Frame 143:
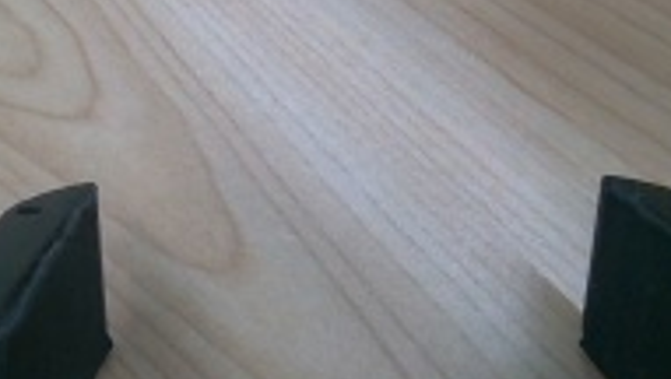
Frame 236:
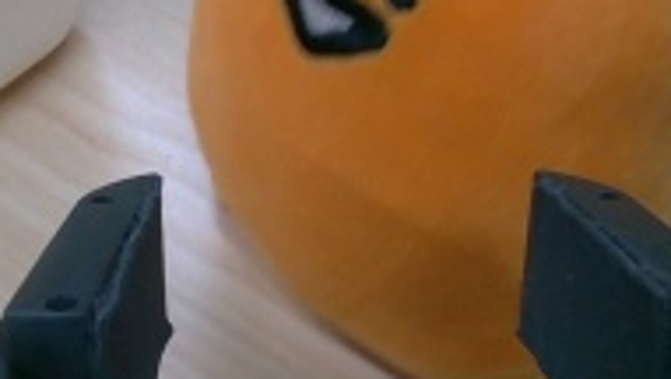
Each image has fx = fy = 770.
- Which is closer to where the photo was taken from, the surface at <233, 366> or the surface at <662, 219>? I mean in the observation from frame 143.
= surface at <662, 219>
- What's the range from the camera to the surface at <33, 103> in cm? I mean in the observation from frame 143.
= 12.1
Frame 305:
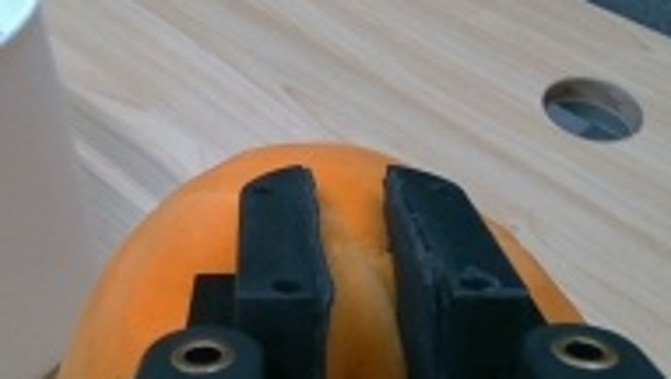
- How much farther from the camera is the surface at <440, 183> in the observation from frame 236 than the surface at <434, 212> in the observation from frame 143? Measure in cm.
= 3.1
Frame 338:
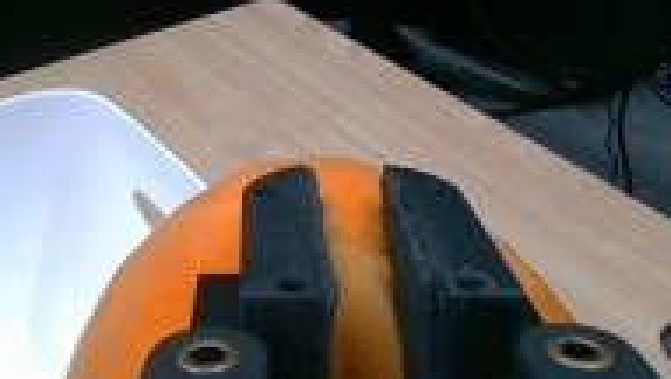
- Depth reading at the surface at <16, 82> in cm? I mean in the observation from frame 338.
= 66.1
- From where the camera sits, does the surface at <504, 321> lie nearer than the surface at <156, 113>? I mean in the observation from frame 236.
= Yes.
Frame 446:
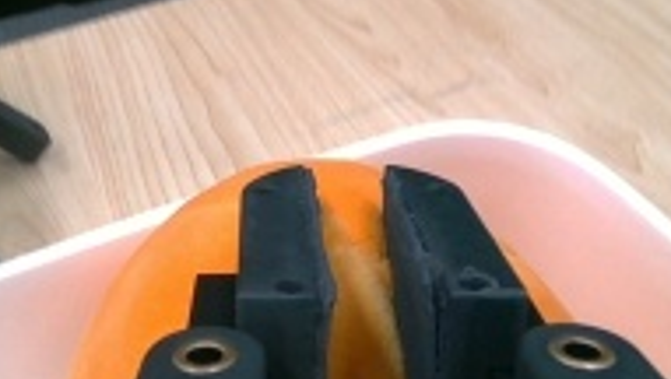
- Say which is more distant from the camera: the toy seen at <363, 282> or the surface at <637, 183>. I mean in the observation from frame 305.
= surface at <637, 183>
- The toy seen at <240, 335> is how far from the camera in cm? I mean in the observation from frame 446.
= 7.2
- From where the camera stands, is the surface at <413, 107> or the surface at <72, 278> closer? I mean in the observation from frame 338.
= surface at <72, 278>
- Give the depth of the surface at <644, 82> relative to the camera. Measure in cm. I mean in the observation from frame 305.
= 41.8
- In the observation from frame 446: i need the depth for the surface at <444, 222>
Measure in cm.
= 9.2
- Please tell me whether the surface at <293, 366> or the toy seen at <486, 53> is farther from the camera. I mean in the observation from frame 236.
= surface at <293, 366>
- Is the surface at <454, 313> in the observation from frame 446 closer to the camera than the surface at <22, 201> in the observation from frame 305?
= Yes.
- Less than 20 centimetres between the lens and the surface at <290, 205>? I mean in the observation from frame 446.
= Yes.
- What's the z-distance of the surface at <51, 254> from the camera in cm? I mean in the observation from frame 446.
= 15.8
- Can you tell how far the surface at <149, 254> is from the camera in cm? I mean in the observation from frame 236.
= 8.9
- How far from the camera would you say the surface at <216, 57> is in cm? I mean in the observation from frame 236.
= 17.0
